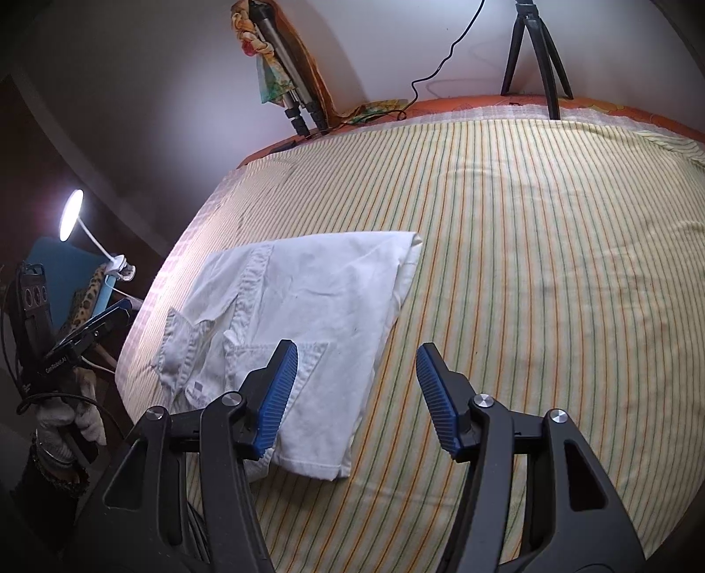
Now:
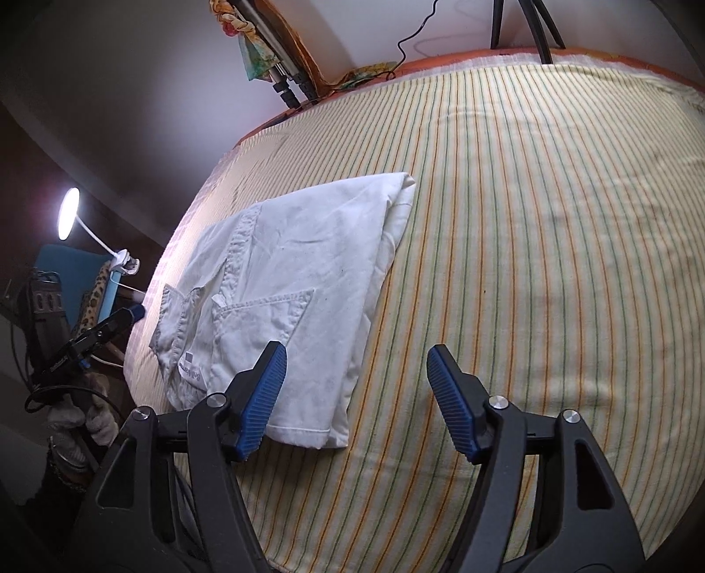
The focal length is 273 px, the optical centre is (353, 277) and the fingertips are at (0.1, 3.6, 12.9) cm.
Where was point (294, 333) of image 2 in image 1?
[309, 380]
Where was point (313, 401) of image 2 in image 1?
[327, 441]
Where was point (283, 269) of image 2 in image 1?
[297, 317]
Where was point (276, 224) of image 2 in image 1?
[288, 269]
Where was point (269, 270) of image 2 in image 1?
[282, 315]
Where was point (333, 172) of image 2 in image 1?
[342, 215]
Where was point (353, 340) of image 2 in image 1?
[364, 393]
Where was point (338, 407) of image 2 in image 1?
[347, 447]
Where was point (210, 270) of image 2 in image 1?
[219, 302]
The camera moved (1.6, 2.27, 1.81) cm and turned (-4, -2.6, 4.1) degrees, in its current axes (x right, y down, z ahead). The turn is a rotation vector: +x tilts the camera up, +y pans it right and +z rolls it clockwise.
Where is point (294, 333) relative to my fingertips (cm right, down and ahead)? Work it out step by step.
Same point in image 1: (309, 380)
Lens distortion: small
Corrected for the turn = (309, 380) rotated by (4, 2.6, -4.1) degrees = (329, 361)
Shift in x = 329 - 294 = 35 px
Pixels from centre = 329 - 353 = -24 px
Depth = (focal length * move right - pixels from centre * move ahead) / shift = (273 * 1.6 - (-24) * 1.81) / 35 = (436.8 - (-43.44)) / 35 = 480.24 / 35 = 13.7 cm
Right of the camera = (x - centre x) * depth / focal length = (294 - 353) * 13.7 / 273 = -3.0 cm
Down from the camera = (y - centre y) * depth / focal length = (333 - 277) * 13.7 / 273 = 2.8 cm
From the fingertips = (right, down, depth) - fingertips = (-3.0, 2.8, 13.7) - (0.1, 3.6, 12.9) = (-3.1, -0.8, 0.8) cm
Between the fingers? maybe
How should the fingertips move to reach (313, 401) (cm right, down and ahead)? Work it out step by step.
Same point in image 1: (327, 441)
Lens distortion: noticeable, but triangulation still works here
Corrected for the turn = (327, 441) rotated by (4, 2.6, -4.1) degrees = (351, 417)
Shift in x = 351 - 313 = 38 px
Pixels from centre = 351 - 353 = -2 px
Depth = (focal length * move right - pixels from centre * move ahead) / shift = (273 * 1.6 - (-2) * 1.81) / 38 = (436.8 - (-3.62)) / 38 = 440.42 / 38 = 11.6 cm
Right of the camera ≈ -1.8 cm
Down from the camera ≈ 5.8 cm
From the fingertips = (right, down, depth) - fingertips = (-1.8, 5.8, 11.6) - (0.1, 3.6, 12.9) = (-1.9, 2.2, -1.3) cm
Between the fingers? maybe
